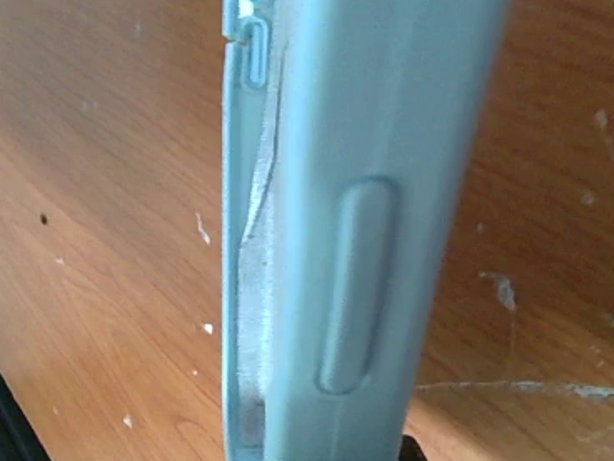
need distance point x=498, y=82 to point x=466, y=374
(A) 5.7 centimeters
(B) 10.3 centimeters
(C) 18.4 centimeters
-> (A) 5.7 centimeters
If I drew a straight line from point x=54, y=379 to point x=50, y=12, how long would it be?
(A) 12.0 centimeters
(B) 18.1 centimeters
-> (B) 18.1 centimeters
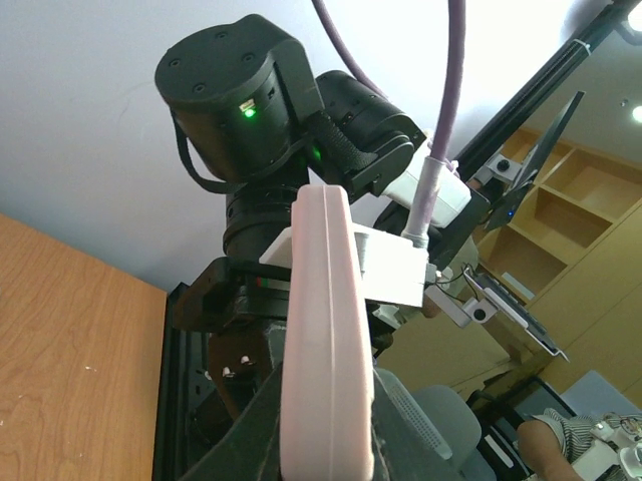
need distance point x=52, y=388 to point x=169, y=84
(A) 24.5 centimeters
(B) 39.3 centimeters
-> (B) 39.3 centimeters
If I drew a straight line from point x=145, y=231 to point x=43, y=101, how long would it be?
(A) 40.5 centimeters
(B) 67.1 centimeters
(C) 24.4 centimeters
(D) 14.7 centimeters
-> (C) 24.4 centimeters
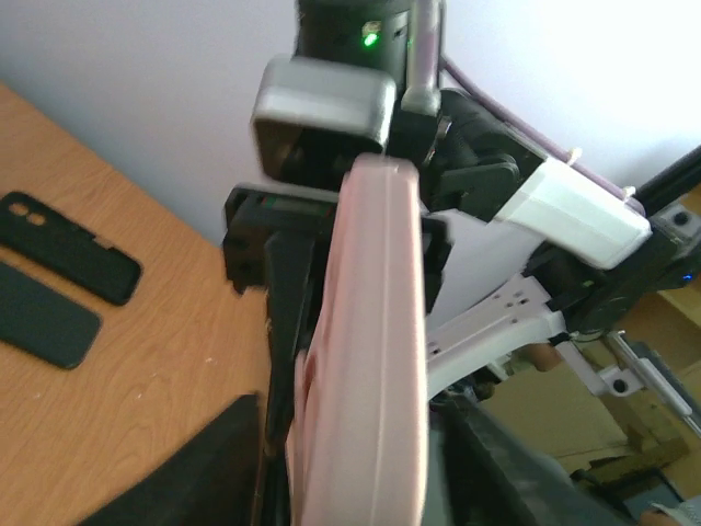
need distance point x=19, y=144 to point x=377, y=275
(A) 60.1 centimeters
(B) 29.1 centimeters
-> (A) 60.1 centimeters
If I drew a straight line from point x=645, y=285 to point x=630, y=30, how long would it be?
(A) 42.3 centimeters
(B) 25.4 centimeters
(C) 117.3 centimeters
(D) 70.5 centimeters
-> (A) 42.3 centimeters
